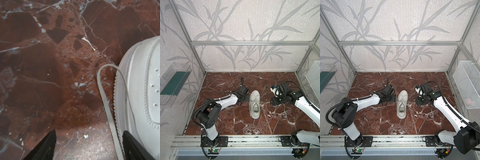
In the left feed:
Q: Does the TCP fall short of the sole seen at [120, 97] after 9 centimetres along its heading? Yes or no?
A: no
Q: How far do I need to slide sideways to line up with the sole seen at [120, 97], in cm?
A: right: 4.5
